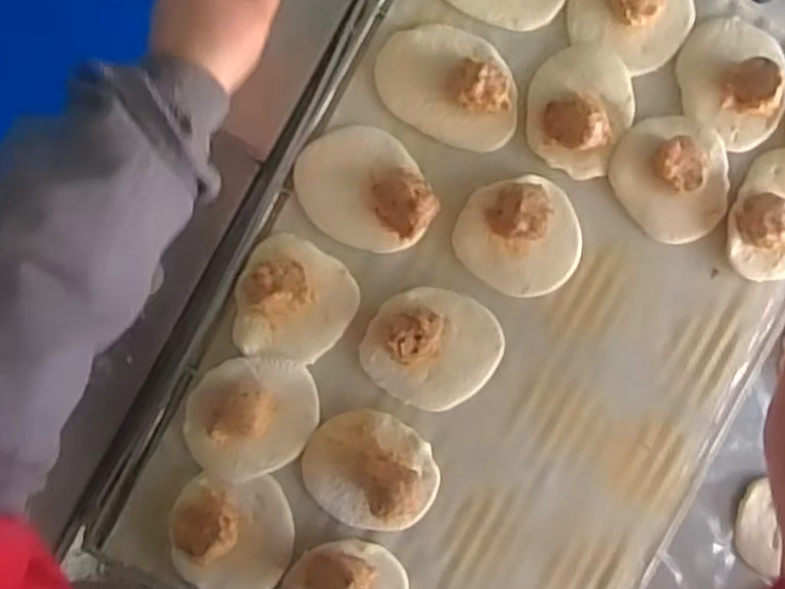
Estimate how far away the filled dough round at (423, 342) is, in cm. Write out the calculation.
Edges: (359, 349), (504, 349)
Real size: about 10.7 cm
Size in pixels = 504 - 359 = 145 px
Focal length: about 780 px
Depth = focal length * real size / size in pixels = 780 * 10.7 / 145 = 57.6 cm
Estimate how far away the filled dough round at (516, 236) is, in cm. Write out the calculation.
Edges: (451, 235), (582, 235)
Real size: about 9.6 cm
Size in pixels = 582 - 451 = 131 px
Depth = focal length * real size / size in pixels = 780 * 9.6 / 131 = 57.2 cm
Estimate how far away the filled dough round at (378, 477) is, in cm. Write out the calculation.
Edges: (301, 471), (439, 472)
Real size: about 10.0 cm
Size in pixels = sqrt((439 - 301)^2 + (472 - 471)^2) = 138 px
Depth = focal length * real size / size in pixels = 780 * 10.0 / 138 = 56.5 cm
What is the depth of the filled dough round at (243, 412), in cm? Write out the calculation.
Edges: (183, 421), (319, 421)
Real size: about 9.7 cm
Size in pixels = 319 - 183 = 136 px
Depth = focal length * real size / size in pixels = 780 * 9.7 / 136 = 55.6 cm
